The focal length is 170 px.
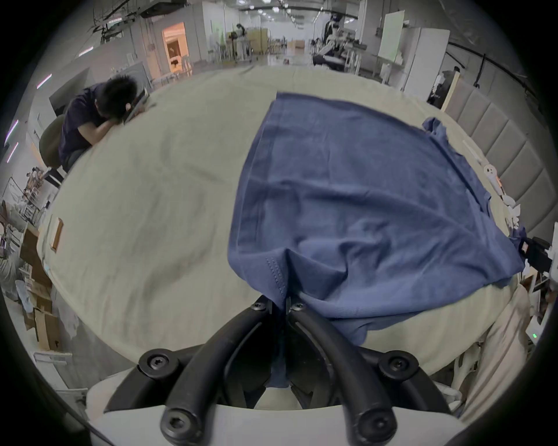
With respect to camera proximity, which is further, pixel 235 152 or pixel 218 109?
pixel 218 109

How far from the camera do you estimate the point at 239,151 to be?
0.666 ft

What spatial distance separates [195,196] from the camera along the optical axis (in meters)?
0.17

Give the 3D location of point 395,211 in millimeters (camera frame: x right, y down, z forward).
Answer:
(150, -16, 179)

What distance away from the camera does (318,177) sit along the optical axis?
191 mm

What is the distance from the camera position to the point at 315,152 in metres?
0.21

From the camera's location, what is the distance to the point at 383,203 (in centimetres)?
18.1

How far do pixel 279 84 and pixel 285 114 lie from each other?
24.5 cm

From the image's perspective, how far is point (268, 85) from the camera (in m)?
0.37

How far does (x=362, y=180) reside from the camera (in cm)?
19.2

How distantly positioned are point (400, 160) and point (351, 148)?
0.315 feet

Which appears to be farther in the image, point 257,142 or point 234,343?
point 257,142

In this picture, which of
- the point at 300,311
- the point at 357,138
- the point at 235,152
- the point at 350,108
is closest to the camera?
the point at 300,311

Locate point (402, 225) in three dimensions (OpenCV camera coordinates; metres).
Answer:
(0.158, 0.002, 0.173)

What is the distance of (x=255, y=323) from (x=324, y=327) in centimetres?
3.5

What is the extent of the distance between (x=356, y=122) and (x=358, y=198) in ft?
0.59

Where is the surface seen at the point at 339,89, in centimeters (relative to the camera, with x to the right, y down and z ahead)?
(18.6, -41.5, 37.9)

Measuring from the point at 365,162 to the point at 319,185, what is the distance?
0.301 feet

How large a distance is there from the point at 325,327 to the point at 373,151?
0.26m

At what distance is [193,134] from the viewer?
0.23 m

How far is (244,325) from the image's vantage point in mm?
70

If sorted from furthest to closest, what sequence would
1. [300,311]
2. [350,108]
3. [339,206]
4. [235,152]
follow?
[350,108]
[235,152]
[339,206]
[300,311]

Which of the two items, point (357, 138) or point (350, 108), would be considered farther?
point (350, 108)
